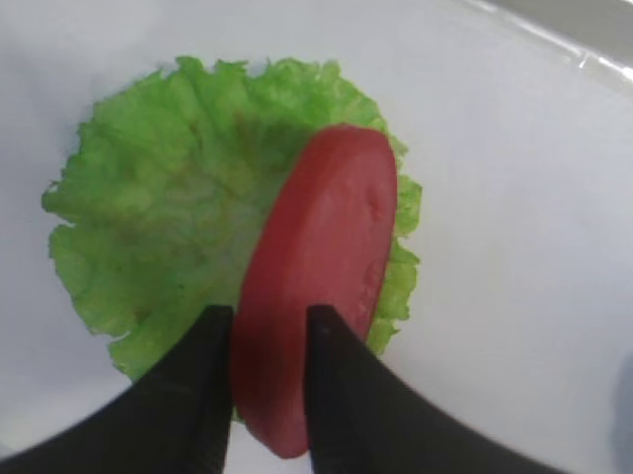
Q1. Find the depth of the red round slice at (324, 263). Round it.
A1. ~5 inches

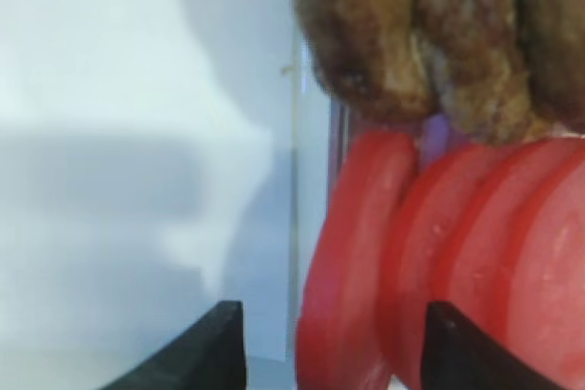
Q2. Find the depth of the red slices at (350, 303). Round it.
A2. ~4 inches

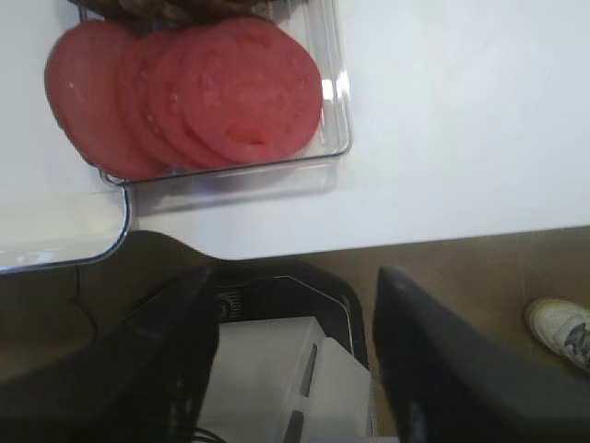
Q3. Find the depth of the red slices at (184, 91). Round it.
A3. ~9 inches

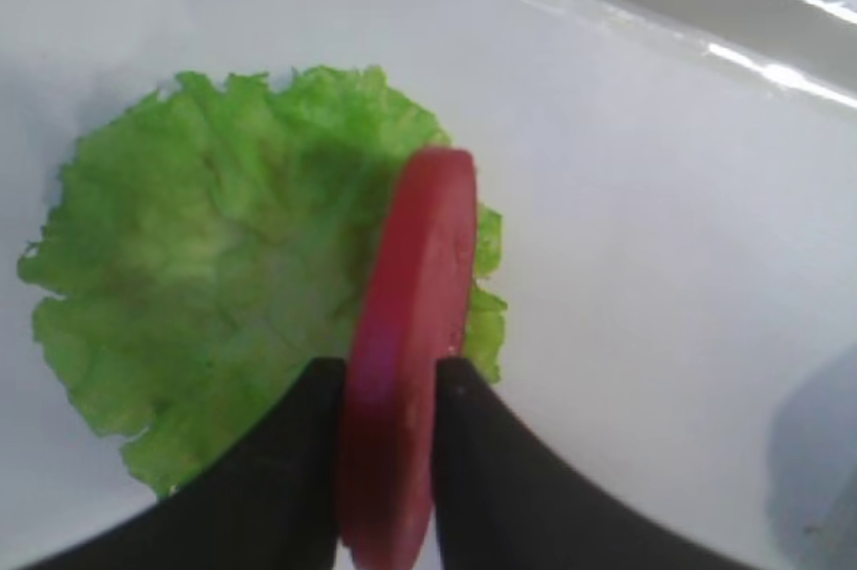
Q4. Find the depth of the lettuce. Round it.
A4. ~7 inches

